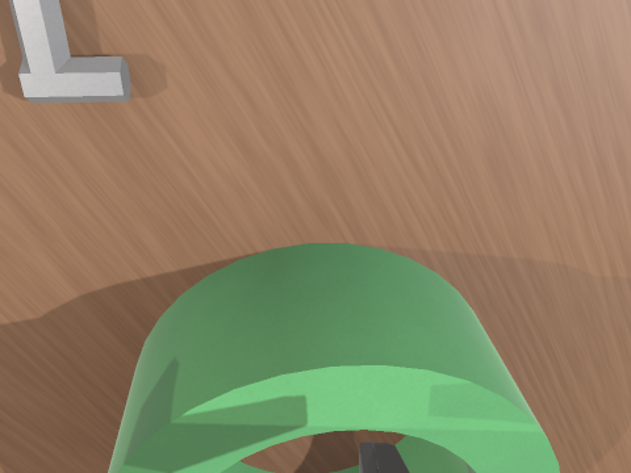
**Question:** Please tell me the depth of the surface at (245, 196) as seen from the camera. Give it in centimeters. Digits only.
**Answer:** 13.9

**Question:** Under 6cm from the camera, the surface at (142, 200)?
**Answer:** no

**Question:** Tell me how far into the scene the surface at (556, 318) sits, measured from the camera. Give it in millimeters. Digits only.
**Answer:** 169

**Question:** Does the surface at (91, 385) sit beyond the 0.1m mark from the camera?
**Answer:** yes

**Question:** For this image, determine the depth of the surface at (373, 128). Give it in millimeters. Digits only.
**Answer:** 134

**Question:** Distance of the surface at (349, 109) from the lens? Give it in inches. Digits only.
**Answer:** 5.2

